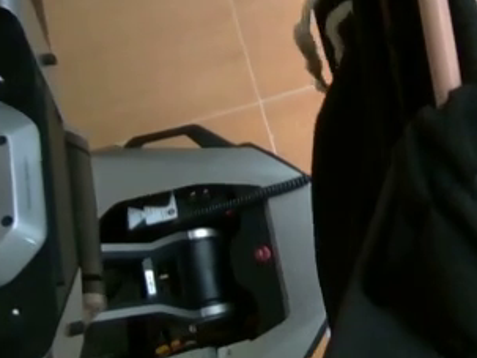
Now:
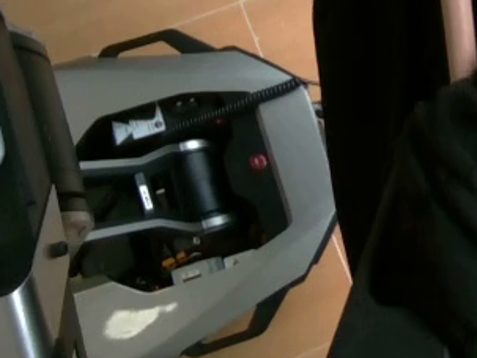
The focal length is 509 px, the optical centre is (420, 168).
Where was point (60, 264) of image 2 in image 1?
[76, 342]
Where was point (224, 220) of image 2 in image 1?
[222, 309]
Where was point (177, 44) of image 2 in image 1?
[198, 139]
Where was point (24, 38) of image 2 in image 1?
[74, 136]
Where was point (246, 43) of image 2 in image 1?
[262, 140]
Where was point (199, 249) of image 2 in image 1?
[194, 338]
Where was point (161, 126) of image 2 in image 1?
[173, 214]
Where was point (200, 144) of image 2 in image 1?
[208, 233]
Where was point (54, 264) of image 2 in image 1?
[71, 342]
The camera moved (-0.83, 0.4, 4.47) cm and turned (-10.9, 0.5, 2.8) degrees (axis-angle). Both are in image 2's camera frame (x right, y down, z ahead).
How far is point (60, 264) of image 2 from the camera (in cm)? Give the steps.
Same point in image 1: (76, 342)
Lens distortion: too large to triangulate
Estimated depth ~ 33.4 cm
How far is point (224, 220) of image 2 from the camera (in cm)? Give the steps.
Same point in image 1: (222, 309)
Lens distortion: small
Without the rotation = (222, 309) rotated by (10.9, -0.5, -2.8) degrees = (228, 218)
Disparity in x = 228 - 224 = 4 px, too small to triangulate
Estimated depth ~ 91.6 cm
